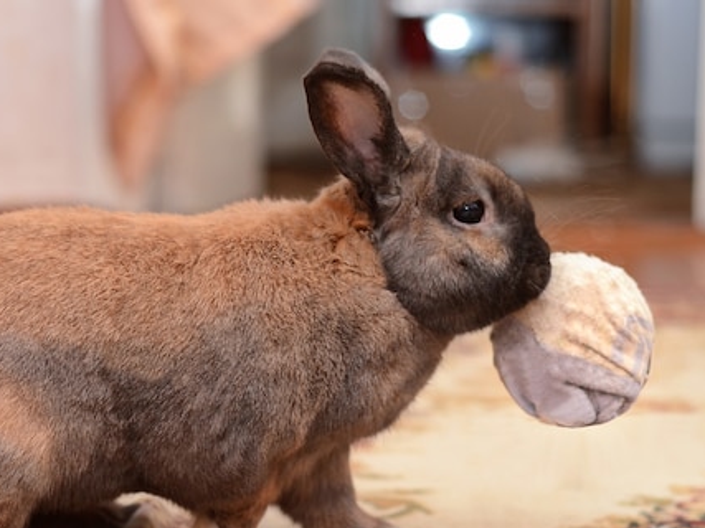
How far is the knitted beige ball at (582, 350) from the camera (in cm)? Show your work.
Endpoints: (572, 252), (572, 427)
True size ≈ 9.4 cm
Size in pixels = 427 − 252 = 175 px
Focal length ≈ 2580 px
Distance from the camera = focal length × true size ÷ size in pixels = 2580 × 9.4 ÷ 175 = 138.6 cm
